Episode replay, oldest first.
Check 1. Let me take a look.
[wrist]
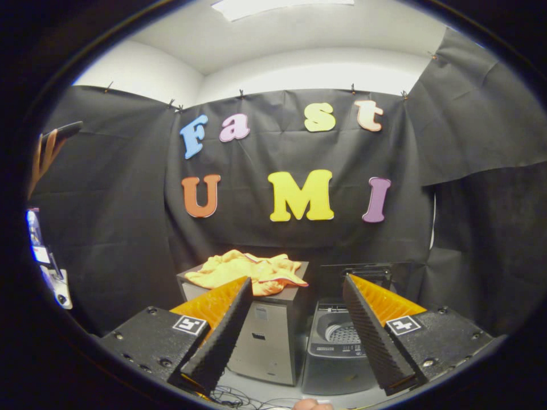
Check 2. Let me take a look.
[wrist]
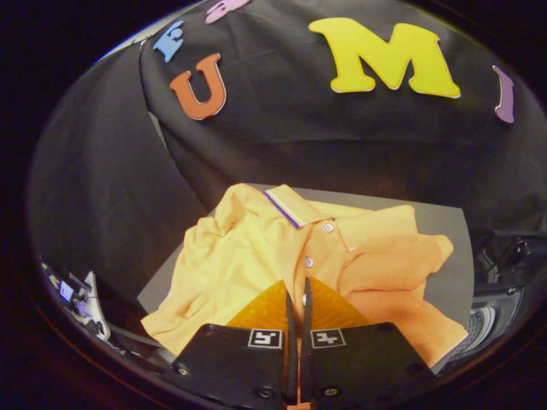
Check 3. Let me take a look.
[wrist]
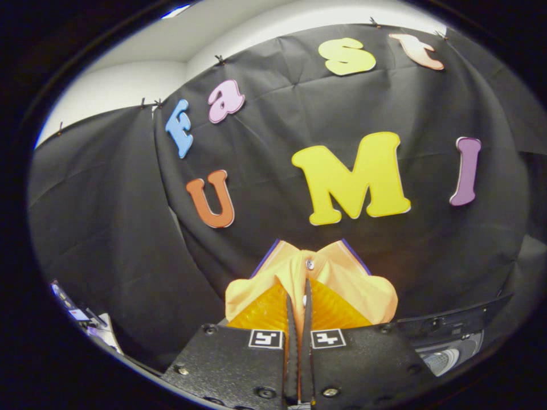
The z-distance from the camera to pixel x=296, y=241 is seventy-one centimetres.
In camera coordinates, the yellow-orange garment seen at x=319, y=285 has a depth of twelve centimetres.
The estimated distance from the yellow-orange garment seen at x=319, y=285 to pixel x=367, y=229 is fifty-four centimetres.
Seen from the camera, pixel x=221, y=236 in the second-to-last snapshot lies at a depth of twenty-three centimetres.
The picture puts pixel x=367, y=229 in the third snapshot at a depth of fifty-seven centimetres.
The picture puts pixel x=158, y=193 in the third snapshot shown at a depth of ninety-two centimetres.
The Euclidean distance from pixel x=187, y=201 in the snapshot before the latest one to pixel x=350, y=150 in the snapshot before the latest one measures eighty-five centimetres.
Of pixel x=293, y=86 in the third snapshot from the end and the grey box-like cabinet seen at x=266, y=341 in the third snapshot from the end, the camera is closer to the grey box-like cabinet seen at x=266, y=341 in the third snapshot from the end.
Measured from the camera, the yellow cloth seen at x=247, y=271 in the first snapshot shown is fifty-six centimetres away.
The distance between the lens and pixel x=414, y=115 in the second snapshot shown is thirty-two centimetres.
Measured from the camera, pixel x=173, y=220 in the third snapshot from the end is one hundred nineteen centimetres away.
